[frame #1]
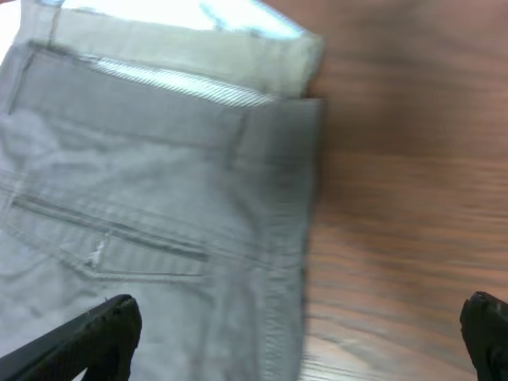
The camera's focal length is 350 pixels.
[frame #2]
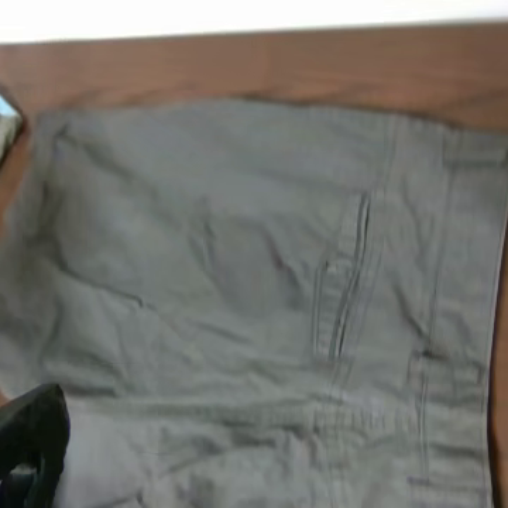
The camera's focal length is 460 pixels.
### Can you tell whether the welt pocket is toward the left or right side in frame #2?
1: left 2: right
2

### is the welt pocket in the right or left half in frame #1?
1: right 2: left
2

